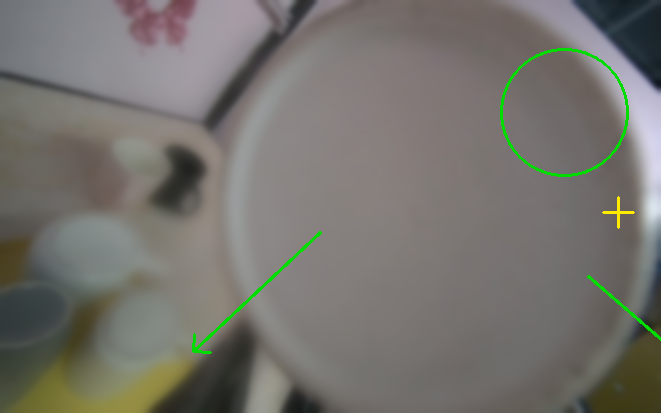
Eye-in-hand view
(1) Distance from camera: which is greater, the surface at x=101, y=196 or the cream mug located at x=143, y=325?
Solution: the surface at x=101, y=196
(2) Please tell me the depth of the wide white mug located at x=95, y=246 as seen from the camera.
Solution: 0.266 meters
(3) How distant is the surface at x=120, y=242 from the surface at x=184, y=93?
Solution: 0.569 meters
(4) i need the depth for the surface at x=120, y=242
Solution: 0.288 meters
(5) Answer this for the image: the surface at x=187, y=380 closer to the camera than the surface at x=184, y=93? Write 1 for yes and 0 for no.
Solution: 1
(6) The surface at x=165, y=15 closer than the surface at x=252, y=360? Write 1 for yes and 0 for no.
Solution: 0
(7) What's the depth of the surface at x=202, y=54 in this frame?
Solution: 0.656 meters
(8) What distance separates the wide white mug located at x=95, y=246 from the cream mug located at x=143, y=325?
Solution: 0.102 meters
